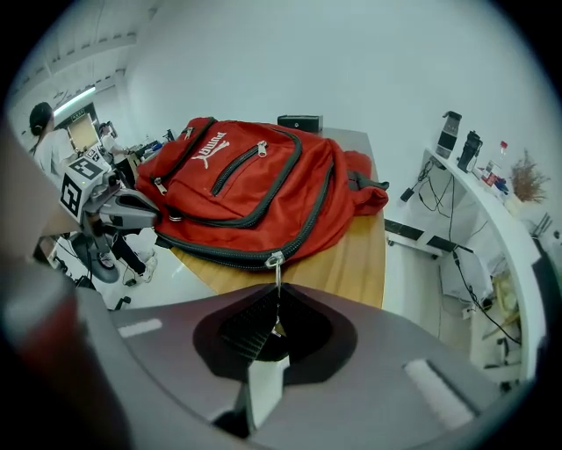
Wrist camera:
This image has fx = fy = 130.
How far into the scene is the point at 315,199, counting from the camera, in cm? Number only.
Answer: 17.9
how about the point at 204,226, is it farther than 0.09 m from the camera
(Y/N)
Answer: Y.
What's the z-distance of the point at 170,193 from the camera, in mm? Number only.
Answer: 167
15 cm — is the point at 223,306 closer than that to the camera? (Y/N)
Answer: Y.
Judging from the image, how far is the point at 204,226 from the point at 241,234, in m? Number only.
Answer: 0.068
